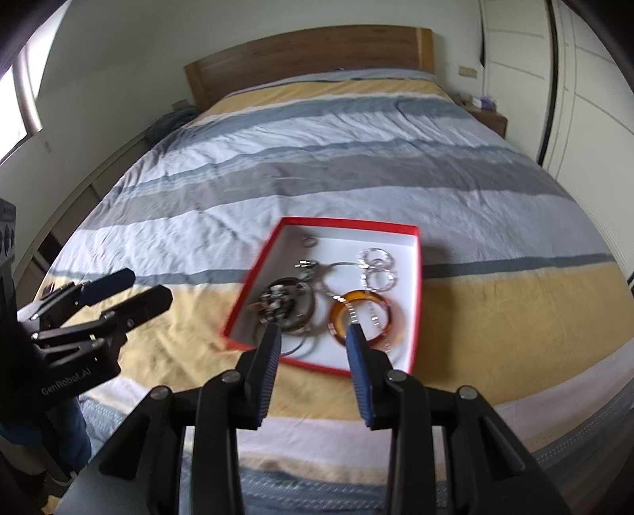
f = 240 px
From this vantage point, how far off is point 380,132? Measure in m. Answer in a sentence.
It's roughly 0.628 meters from the lens.
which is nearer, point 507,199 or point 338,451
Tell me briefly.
Going with point 338,451.
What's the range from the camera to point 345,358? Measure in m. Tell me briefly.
Estimated at 0.249 meters.
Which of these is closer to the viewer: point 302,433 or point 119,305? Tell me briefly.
Point 119,305, by the look of it.
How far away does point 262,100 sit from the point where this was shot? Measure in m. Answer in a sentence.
I'd say 1.139 meters.
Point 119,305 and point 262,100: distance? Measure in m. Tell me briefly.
~1.433 meters
